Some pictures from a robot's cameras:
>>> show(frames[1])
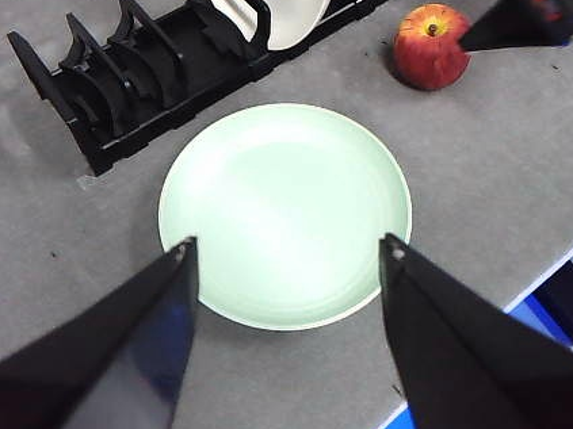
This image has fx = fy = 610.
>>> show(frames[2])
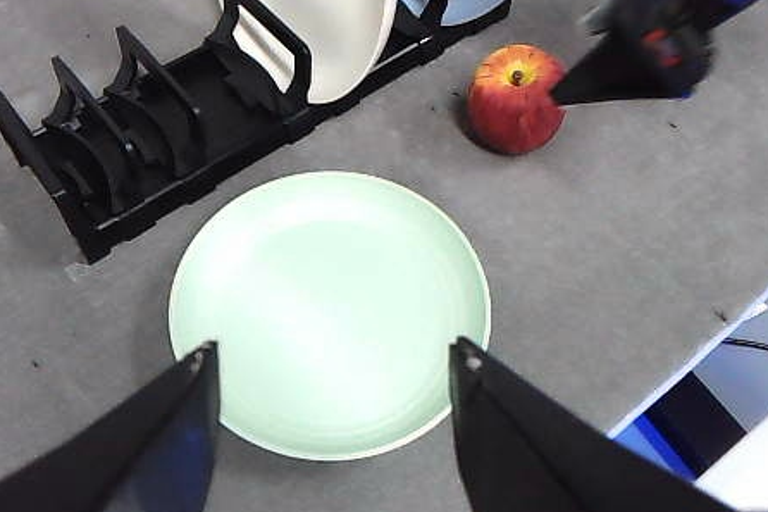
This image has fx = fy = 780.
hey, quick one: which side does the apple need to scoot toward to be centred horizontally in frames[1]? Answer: Left
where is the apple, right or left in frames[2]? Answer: Right
